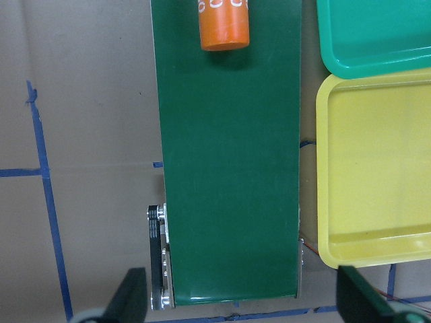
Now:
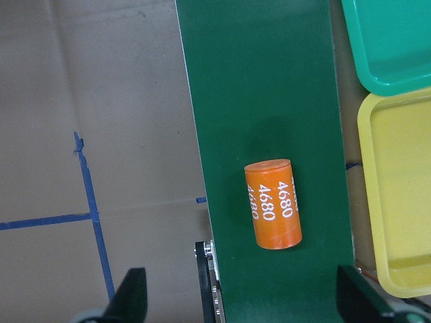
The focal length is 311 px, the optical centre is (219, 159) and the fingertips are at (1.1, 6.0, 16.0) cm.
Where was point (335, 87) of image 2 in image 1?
[298, 63]
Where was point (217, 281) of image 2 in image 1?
[167, 244]
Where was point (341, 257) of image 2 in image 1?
[287, 229]
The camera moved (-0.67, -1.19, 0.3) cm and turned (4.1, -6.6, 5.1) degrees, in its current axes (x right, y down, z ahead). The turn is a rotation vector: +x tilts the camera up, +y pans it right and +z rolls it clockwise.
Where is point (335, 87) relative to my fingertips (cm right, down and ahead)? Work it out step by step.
In image 1: (298, 63)
Lens distortion: small
With the camera's turn undone = (298, 63) rotated by (-4.1, 6.6, -5.1) degrees = (327, 76)
Shift in y = 76 - 87 = -11 px
Pixels from centre = 76 - 159 = -83 px
Depth = (focal length × move down - pixels from centre × move ahead) / shift = (311 × (-1.19) - (-83) × 0.3) / (-11) = (-370.09 - (-24.9)) / (-11) = -345.19 / (-11) = 31.4 cm
Right of the camera = (x - centre x) × depth / focal length = (335 - 219) × 31.4 / 311 = 11.7 cm
Down from the camera = (y - centre y) × depth / focal length = (87 - 159) × 31.4 / 311 = -7.3 cm
From the fingertips = (right, down, depth) - fingertips = (11.7, -7.3, 31.4) - (1.1, 6.0, 16.0) = (10.6, -13.3, 15.4) cm
Is that point where the fingertips would close? no
